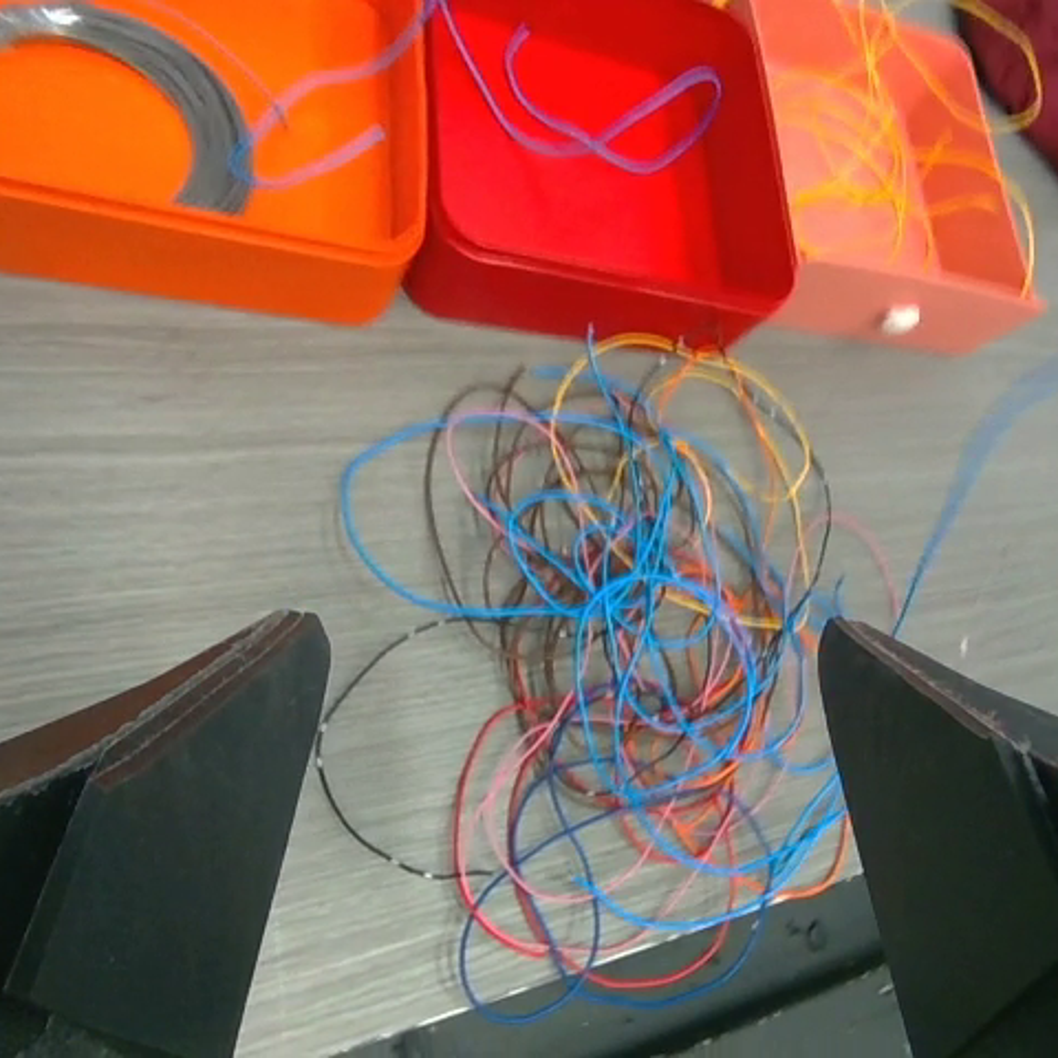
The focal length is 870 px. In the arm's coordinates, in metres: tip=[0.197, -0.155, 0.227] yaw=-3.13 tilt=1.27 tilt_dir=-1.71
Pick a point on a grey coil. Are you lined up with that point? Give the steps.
Grey coil: at (139, 45)
Where the gripper would land if lowered straight down: (328, 757)
Gap right in the image ≈ -0.112 m
Gap up in the image ≈ 0.283 m
Image right, in the arm's axes = (cos(yaw), sin(yaw)) = (cos(-3.13), sin(-3.13)) = (-1.000, -0.012)
Image up, in the arm's axes = (-sin(yaw), cos(yaw)) = (0.012, -1.000)
Move = gap right × image right + gap up × image up = -0.112 × (-1.000, -0.012) + 0.283 × (0.012, -1.000) = (0.115, -0.282) m
Target = tip + move = (0.197, -0.155) + (0.115, -0.282) = (0.312, -0.437) m
Distance to move = √(0.115² + (-0.282)²) = 0.305 m
Lined up (within 0.02 m)? 0.305 ≥ 0.02, so no
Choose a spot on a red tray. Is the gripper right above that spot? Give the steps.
Red tray: at (516, 221)
Where the gripper would land if lowered straight down: (328, 757)
Gap right in the image ≈ 0.063 m
Gap up in the image ≈ 0.261 m
Image right, in the arm's axes = (cos(yaw), sin(yaw)) = (cos(-3.13), sin(-3.13)) = (-1.000, -0.012)
Image up, in the arm's axes = (-sin(yaw), cos(yaw)) = (0.012, -1.000)
Move = gap right × image right + gap up × image up = 0.063 × (-1.000, -0.012) + 0.261 × (0.012, -1.000) = (-0.060, -0.262) m
Target = tip + move = (0.197, -0.155) + (-0.060, -0.262) = (0.137, -0.417) m
Distance to move = √((-0.060)² + (-0.262)²) = 0.269 m
Lined up (within 0.02 m)? 0.269 ≥ 0.02, so no
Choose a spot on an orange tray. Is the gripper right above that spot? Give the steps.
Orange tray: at (82, 148)
Where the gripper would land if lowered straight down: (328, 757)
Gap right in the image ≈ -0.123 m
Gap up in the image ≈ 0.229 m
Image right, in the arm's axes = (cos(yaw), sin(yaw)) = (cos(-3.13), sin(-3.13)) = (-1.000, -0.012)
Image up, in the arm's axes = (-sin(yaw), cos(yaw)) = (0.012, -1.000)
Move = gap right × image right + gap up × image up = -0.123 × (-1.000, -0.012) + 0.229 × (0.012, -1.000) = (0.126, -0.228) m
Target = tip + move = (0.197, -0.155) + (0.126, -0.228) = (0.323, -0.383) m
Distance to move = √(0.126² + (-0.228)²) = 0.260 m
Lined up (within 0.02 m)? 0.260 ≥ 0.02, so no
